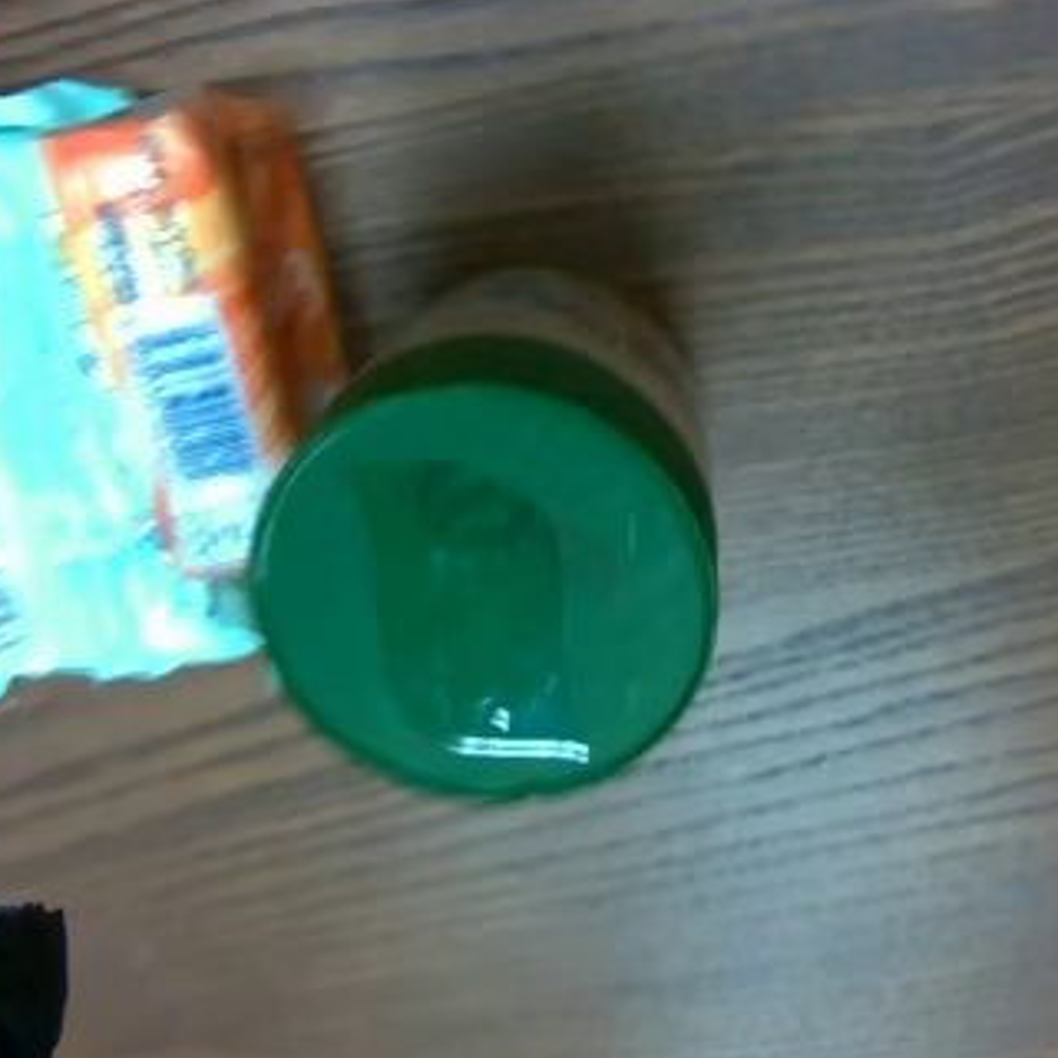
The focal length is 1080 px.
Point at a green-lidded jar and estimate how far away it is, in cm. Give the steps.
Pixel: (481, 560)
Endpoints: (333, 406), (694, 691)
Span in the image = √((694 − 333)² + (691 − 406)²) = 460 px
True span ≈ 6.1 cm
Distance = focal length × true span ÷ span in the image = 1080 × 6.1 ÷ 460 = 14.3 cm
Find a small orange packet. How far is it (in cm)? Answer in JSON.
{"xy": [186, 213], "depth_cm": 16.0}
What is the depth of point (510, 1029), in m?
0.300
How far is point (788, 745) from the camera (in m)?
0.253
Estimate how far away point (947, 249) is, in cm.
20.3
